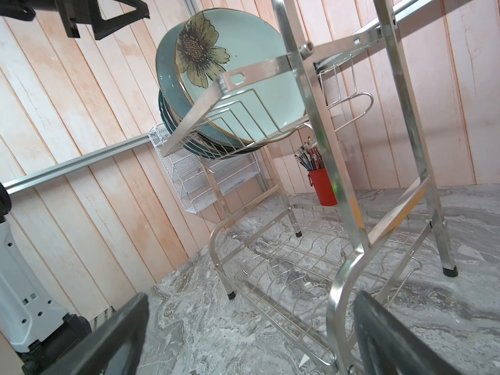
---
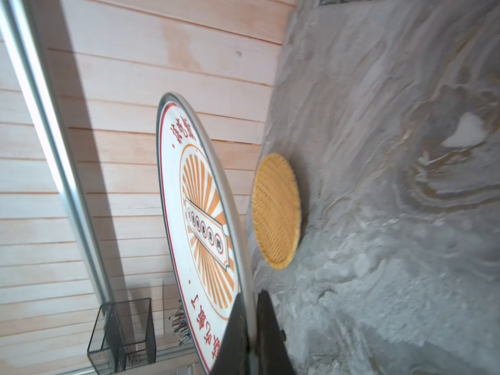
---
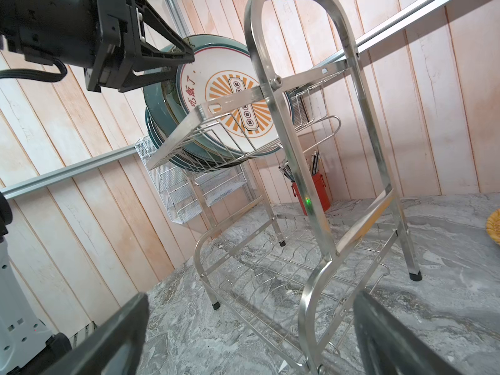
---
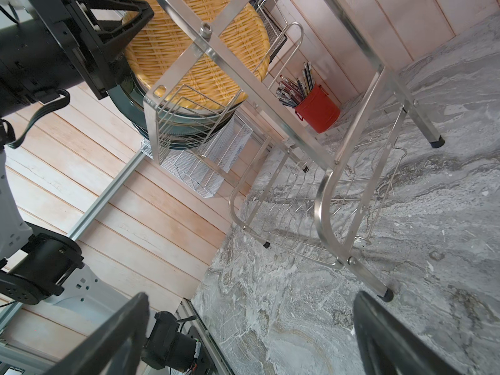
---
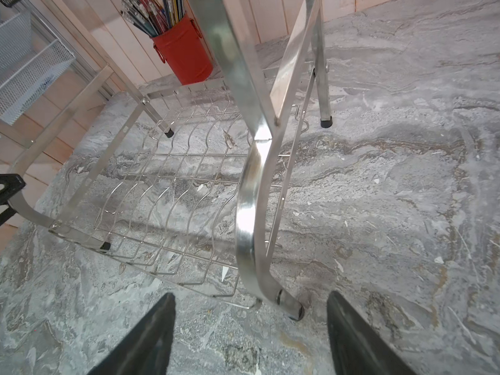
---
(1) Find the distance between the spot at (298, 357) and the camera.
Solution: ~0.184 meters
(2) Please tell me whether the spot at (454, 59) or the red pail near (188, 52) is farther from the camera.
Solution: the red pail near (188, 52)
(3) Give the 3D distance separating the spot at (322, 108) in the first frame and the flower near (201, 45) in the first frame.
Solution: ~0.207 meters
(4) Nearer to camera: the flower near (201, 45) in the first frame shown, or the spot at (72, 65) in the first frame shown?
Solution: the flower near (201, 45) in the first frame shown
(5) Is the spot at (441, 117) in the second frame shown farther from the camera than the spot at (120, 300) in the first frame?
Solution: no
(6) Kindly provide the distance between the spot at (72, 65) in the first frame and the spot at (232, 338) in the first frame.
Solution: ~0.852 meters
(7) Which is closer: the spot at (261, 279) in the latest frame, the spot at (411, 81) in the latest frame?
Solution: the spot at (261, 279) in the latest frame
